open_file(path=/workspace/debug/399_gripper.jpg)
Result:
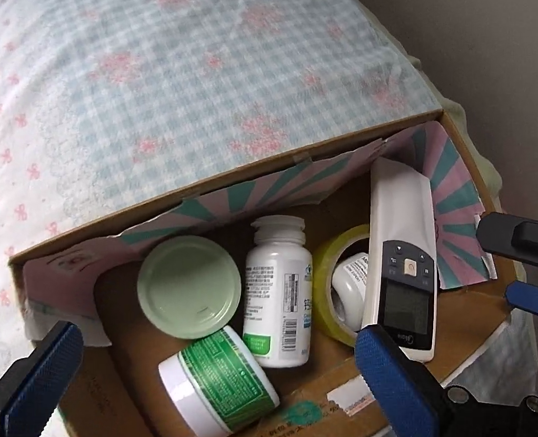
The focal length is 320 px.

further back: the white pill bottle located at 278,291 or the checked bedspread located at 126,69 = the checked bedspread
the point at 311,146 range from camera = 18.6 cm
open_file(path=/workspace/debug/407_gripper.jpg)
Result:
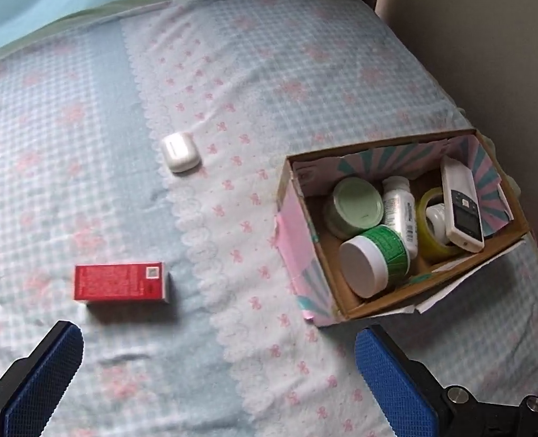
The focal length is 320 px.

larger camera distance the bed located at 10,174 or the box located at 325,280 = the bed
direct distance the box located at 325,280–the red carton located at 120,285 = 21.1 cm
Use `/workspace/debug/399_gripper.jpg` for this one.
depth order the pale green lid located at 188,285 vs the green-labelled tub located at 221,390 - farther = the pale green lid
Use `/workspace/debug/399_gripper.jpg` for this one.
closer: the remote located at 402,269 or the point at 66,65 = the remote located at 402,269
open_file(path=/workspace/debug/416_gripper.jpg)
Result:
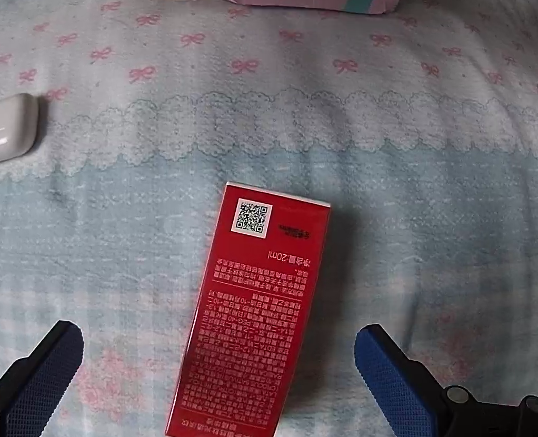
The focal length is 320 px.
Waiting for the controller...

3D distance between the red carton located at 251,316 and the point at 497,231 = 15.7 cm
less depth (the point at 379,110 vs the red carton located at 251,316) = the red carton located at 251,316
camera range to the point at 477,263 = 15.7 cm
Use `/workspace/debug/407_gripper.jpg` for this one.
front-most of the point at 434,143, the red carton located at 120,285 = the red carton located at 120,285
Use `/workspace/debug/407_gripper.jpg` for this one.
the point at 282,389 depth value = 32.6 cm
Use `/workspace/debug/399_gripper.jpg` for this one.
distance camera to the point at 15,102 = 23.8 cm
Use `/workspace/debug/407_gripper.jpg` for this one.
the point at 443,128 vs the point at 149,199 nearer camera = the point at 149,199
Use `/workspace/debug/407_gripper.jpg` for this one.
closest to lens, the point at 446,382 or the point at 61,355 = the point at 61,355
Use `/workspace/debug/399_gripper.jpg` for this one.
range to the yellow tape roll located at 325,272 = 23.2 cm
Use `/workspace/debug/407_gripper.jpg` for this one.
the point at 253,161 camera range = 43.8 cm
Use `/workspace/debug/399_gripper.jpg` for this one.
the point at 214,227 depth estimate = 24.1 cm
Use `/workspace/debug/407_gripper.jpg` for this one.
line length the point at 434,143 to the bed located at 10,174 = 61.3 cm
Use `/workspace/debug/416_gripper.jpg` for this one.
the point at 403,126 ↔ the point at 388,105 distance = 1.5 cm
